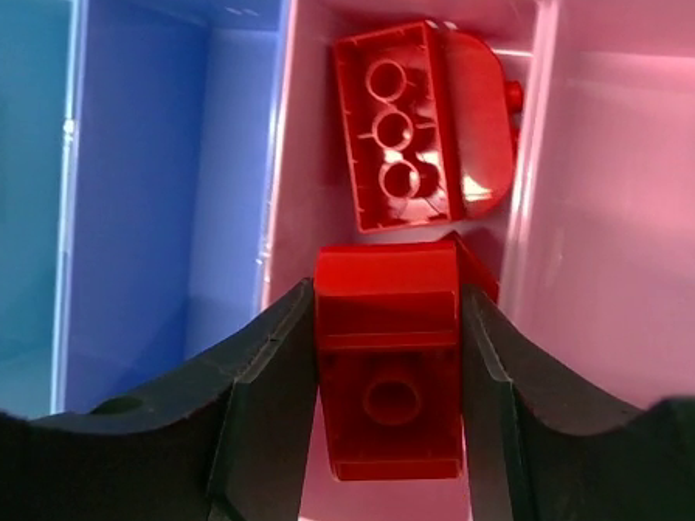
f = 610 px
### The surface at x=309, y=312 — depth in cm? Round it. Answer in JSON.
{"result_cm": 13}

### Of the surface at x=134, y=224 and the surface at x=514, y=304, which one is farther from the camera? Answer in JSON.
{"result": "surface at x=134, y=224"}

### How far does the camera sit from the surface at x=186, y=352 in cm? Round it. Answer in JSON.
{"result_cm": 29}

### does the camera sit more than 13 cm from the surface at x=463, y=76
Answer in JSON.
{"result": true}

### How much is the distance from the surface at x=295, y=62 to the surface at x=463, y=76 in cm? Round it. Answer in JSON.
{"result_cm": 5}

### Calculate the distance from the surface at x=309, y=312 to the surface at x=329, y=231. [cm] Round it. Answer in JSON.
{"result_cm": 10}

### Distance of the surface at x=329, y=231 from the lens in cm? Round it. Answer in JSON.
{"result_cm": 22}

